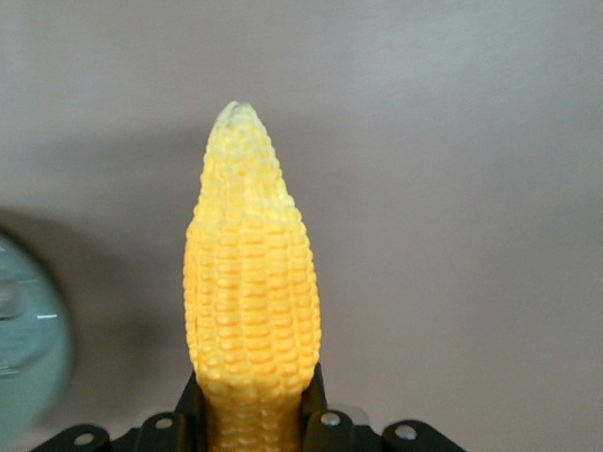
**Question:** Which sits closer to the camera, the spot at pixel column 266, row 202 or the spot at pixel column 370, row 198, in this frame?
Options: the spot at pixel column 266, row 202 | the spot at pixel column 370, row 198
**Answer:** the spot at pixel column 266, row 202

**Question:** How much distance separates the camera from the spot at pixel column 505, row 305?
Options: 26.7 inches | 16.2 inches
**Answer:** 16.2 inches

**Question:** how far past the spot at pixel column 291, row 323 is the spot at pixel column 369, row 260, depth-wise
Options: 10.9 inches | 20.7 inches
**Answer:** 10.9 inches

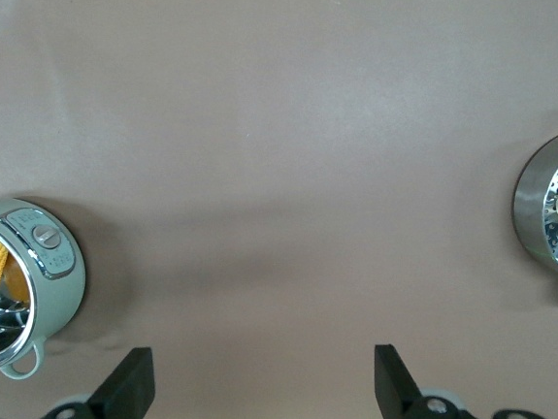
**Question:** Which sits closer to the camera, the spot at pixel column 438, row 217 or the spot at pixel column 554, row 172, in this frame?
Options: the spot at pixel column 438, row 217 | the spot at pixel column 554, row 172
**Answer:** the spot at pixel column 554, row 172

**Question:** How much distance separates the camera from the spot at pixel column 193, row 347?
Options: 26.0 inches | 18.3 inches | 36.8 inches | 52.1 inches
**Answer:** 26.0 inches

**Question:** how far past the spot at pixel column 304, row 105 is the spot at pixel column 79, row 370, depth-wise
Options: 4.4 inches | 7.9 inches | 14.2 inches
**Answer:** 4.4 inches

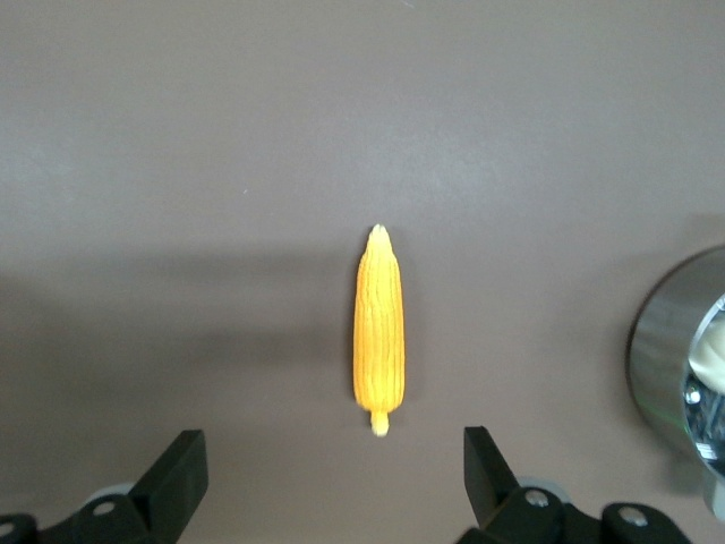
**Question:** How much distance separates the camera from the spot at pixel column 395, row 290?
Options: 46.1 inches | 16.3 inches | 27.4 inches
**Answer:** 16.3 inches

